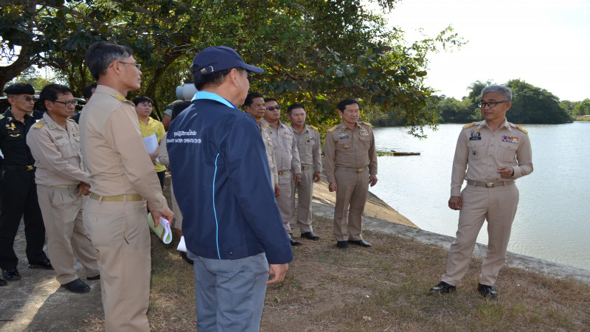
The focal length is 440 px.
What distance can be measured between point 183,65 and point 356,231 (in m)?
9.79

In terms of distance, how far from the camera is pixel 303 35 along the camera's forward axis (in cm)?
654

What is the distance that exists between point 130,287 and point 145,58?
4.50 meters

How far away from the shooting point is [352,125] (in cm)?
603

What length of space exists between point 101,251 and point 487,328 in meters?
3.01

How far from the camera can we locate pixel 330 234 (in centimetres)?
688

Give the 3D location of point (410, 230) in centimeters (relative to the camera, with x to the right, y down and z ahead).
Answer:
(188, 105, 725)

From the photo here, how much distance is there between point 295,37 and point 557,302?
4647 mm

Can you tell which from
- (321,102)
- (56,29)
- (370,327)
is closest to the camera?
(370,327)

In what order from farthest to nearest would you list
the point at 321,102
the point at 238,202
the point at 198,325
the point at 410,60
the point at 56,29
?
the point at 410,60, the point at 321,102, the point at 56,29, the point at 198,325, the point at 238,202

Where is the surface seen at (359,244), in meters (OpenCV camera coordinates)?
(0.91, 1.11, 6.25)

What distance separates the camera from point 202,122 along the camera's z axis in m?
1.96

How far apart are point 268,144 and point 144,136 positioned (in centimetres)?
152

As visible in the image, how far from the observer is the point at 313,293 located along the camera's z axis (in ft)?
14.6

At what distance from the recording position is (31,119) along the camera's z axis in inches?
185

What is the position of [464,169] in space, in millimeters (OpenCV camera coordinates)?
(1702, 33, 4469)

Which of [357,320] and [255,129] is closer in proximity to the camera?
[255,129]

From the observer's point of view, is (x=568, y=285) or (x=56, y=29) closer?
(x=568, y=285)

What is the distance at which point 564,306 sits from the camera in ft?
13.9

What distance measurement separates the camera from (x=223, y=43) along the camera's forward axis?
625 centimetres

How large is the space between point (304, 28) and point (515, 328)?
5.05 m

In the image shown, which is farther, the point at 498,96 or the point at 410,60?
the point at 410,60

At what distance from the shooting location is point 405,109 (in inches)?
299
